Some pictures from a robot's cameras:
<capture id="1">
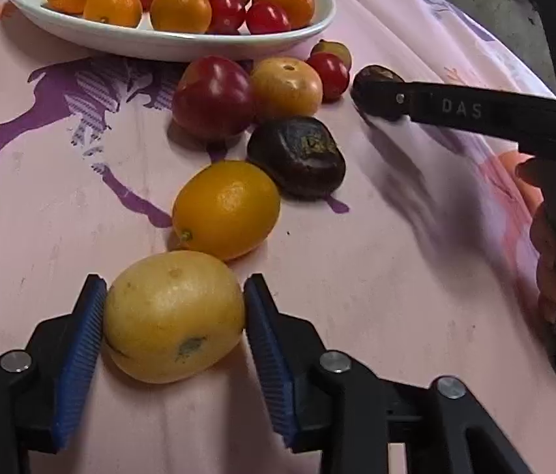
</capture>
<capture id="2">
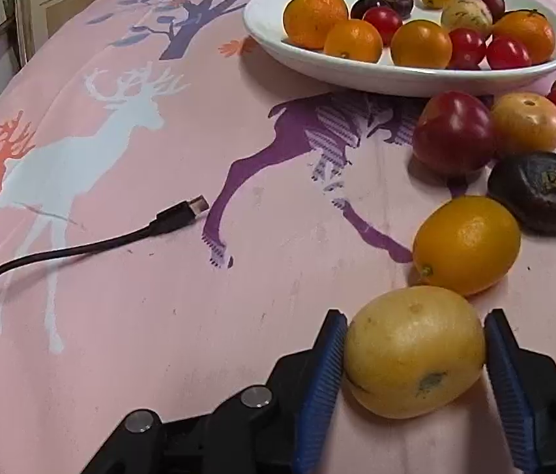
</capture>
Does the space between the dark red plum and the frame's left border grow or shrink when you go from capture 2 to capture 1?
shrink
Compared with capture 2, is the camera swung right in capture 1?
yes
